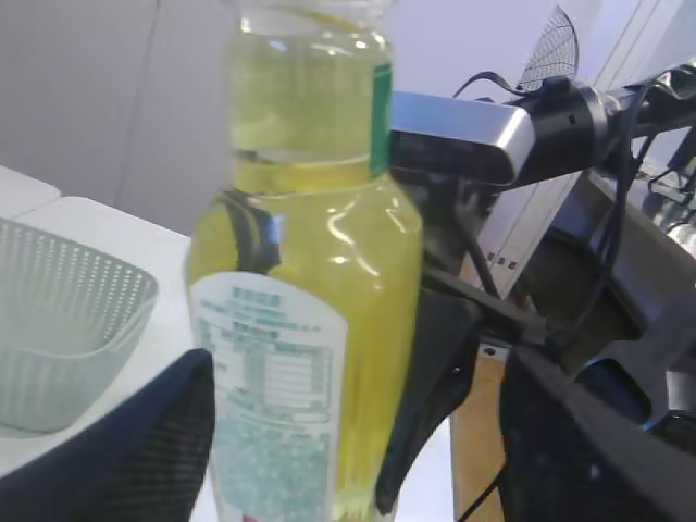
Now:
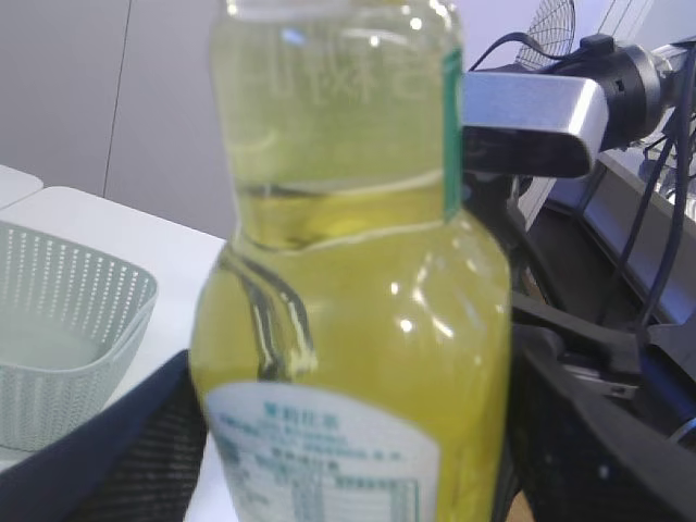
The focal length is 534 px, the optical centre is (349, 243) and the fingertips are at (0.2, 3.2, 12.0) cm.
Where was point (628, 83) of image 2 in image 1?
[578, 117]
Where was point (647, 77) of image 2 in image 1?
[596, 114]
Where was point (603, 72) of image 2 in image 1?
[558, 107]
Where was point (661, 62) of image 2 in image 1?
[610, 102]
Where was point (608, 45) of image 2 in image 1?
[564, 85]
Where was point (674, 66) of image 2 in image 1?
[623, 106]
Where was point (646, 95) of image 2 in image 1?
[594, 128]
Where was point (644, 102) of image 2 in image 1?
[592, 134]
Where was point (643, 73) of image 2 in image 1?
[592, 110]
